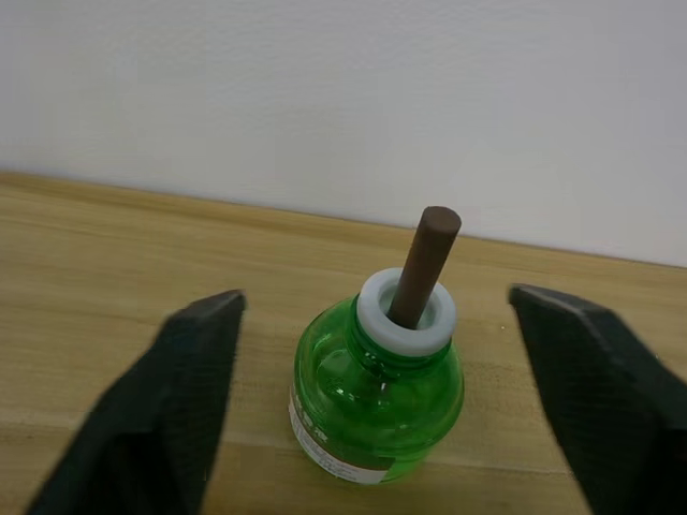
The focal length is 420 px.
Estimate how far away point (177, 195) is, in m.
0.182
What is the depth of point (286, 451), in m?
0.109
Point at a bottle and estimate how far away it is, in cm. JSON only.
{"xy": [378, 386], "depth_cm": 8.9}
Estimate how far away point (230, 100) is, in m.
0.158
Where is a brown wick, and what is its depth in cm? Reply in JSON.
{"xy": [440, 222], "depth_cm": 7.6}
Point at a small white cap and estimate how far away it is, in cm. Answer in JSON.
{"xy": [425, 340], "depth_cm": 8.3}
